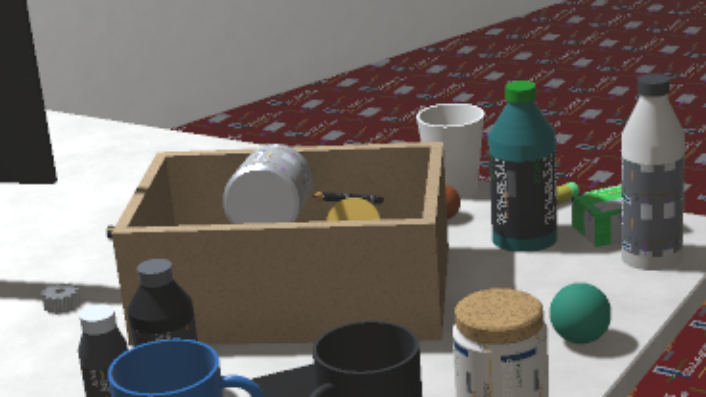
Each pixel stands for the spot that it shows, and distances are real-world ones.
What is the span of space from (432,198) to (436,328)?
12.1 centimetres

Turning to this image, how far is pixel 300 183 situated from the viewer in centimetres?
141.2

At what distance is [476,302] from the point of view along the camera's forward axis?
1143 millimetres

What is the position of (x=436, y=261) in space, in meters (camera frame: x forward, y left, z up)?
(1.324, -0.076, -0.058)

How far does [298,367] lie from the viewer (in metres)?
1.31

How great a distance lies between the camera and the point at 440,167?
4.684 ft

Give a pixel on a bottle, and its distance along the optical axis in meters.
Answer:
[522,175], 1.479 meters

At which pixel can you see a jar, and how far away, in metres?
(501,378), 1.115 metres

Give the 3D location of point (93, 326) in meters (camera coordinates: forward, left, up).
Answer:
(1.212, 0.218, -0.108)

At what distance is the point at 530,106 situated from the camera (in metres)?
1.48

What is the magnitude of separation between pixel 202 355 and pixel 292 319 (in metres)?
0.16

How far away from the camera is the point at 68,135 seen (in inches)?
76.50

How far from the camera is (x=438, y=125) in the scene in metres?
1.68

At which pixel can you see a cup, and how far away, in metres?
(457, 142), 1.615 metres

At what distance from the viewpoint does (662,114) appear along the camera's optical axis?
4.605 feet
